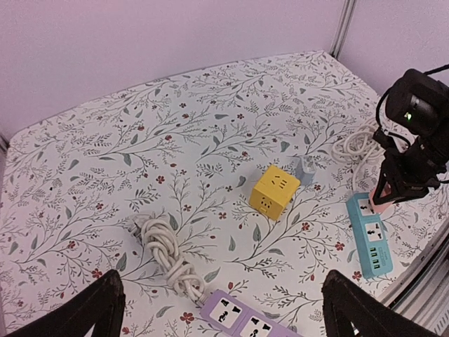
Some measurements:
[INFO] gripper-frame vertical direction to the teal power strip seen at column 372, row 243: down
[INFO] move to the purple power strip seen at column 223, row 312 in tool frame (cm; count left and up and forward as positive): -0.1, -21.3, 11.2
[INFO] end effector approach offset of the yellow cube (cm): 25.3
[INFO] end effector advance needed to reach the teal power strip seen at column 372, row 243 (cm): 19.1
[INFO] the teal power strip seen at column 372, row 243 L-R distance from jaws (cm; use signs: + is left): -25.5
